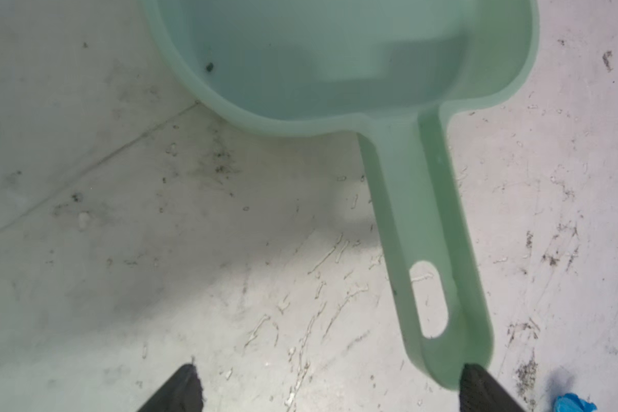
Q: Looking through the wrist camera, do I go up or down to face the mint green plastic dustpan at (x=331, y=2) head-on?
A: up
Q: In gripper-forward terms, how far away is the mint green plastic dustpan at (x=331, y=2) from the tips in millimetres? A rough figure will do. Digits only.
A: 90
